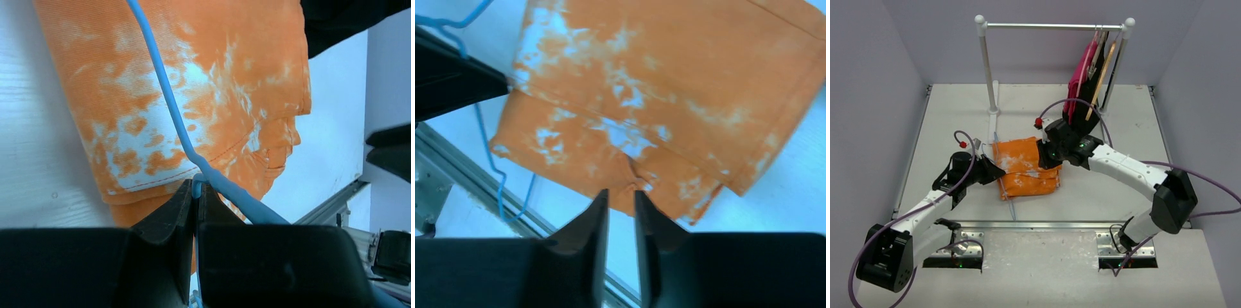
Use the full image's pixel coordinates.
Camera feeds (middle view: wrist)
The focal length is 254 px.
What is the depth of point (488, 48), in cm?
31.3
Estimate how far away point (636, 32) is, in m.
0.21
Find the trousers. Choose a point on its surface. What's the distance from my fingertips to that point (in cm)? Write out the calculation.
Where the fingertips would meet: pixel (620, 195), depth: about 14.9 cm
Trousers: pixel (672, 84), depth: about 22.2 cm
Forward = object depth - fingertip depth = 22.2 - 14.9 = 7.3 cm
Right of the fingertips: about 4.5 cm
Down from the fingertips: about -8.7 cm
Straight-line distance = sqrt(forward^2 + right^2 + down^2) = sqrt(7.3^2 + 4.5^2 + (-8.7)^2) = 12.2 cm
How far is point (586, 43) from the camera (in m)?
0.22
